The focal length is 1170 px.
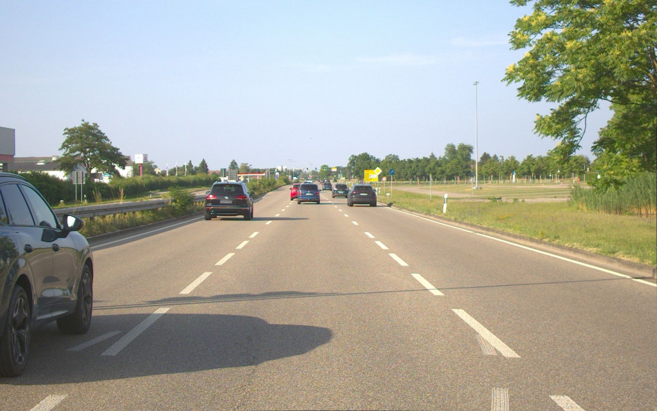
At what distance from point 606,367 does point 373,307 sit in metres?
5.17

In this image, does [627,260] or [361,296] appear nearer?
[361,296]

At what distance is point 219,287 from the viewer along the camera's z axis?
17348 millimetres

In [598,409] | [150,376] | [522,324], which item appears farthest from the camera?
[522,324]

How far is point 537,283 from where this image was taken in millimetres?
18702

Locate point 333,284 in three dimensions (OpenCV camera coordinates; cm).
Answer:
(11, 127, 1815)

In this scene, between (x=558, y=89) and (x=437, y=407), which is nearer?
(x=437, y=407)

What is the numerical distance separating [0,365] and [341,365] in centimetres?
298

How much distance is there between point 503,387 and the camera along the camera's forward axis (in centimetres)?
900

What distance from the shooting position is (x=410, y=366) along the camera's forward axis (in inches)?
394

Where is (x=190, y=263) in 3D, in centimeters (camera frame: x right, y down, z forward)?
(-262, 119, 2258)

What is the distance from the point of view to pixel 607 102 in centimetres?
3634

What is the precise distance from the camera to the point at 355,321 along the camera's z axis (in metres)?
13.1

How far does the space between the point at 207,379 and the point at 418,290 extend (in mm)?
8335

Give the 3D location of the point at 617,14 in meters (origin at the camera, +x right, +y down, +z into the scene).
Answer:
(7.98, -5.09, 32.15)

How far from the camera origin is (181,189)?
53608 mm

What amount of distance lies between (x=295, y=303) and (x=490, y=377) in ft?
19.3

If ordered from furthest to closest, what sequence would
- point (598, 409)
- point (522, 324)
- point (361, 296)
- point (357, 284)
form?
point (357, 284) > point (361, 296) > point (522, 324) > point (598, 409)

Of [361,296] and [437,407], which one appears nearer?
[437,407]

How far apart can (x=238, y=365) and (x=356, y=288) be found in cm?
751

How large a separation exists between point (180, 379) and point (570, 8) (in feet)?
85.3

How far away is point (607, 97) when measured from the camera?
35604 mm

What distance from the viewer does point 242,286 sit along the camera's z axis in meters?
17.5
